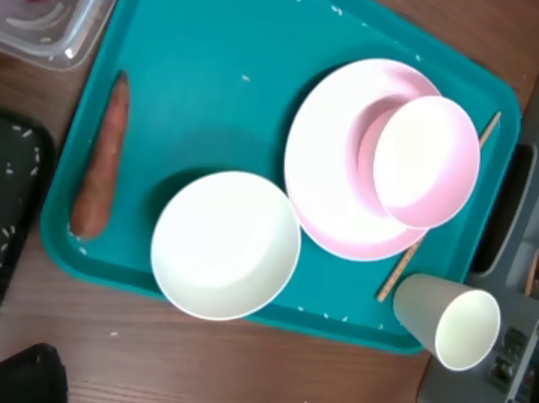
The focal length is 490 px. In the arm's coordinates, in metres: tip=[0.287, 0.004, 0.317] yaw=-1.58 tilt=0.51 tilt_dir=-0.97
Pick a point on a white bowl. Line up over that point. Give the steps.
White bowl: pixel (226, 241)
Spot straight below the gripper: (129, 176)
Offset right in the image ≈ 0.073 m
Offset up in the image ≈ -0.054 m
Image right, in the arm's axes = (cos(yaw), sin(yaw)) = (cos(-1.58), sin(-1.58)) = (-0.009, -1.000)
Image up, in the arm's axes = (-sin(yaw), cos(yaw)) = (1.000, -0.009)
Move = offset right × image right + offset up × image up = 0.073 × (-0.009, -1.000) + (-0.054) × (1.000, -0.009) = (-0.055, -0.073) m
New position = tip + move = (0.287, 0.004) + (-0.055, -0.073) = (0.232, -0.069) m
Length of the move = √((-0.055)² + (-0.073)²) = 0.091 m
Lined up before the move (within 0.02 m)? 0.091 ≥ 0.02, so no
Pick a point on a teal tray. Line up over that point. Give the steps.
Teal tray: pixel (240, 23)
Spot straight below the gripper: (129, 176)
Offset right in the image ≈ 0.092 m
Offset up in the image ≈ 0.123 m
Image right, in the arm's axes = (cos(yaw), sin(yaw)) = (cos(-1.58), sin(-1.58)) = (-0.009, -1.000)
Image up, in the arm's axes = (-sin(yaw), cos(yaw)) = (1.000, -0.009)
Move = offset right × image right + offset up × image up = 0.092 × (-0.009, -1.000) + 0.123 × (1.000, -0.009) = (0.122, -0.093) m
New position = tip + move = (0.287, 0.004) + (0.122, -0.093) = (0.409, -0.089) m
Length of the move = √(0.122² + (-0.093)²) = 0.153 m
Lined up before the move (within 0.02 m)? 0.153 ≥ 0.02, so no
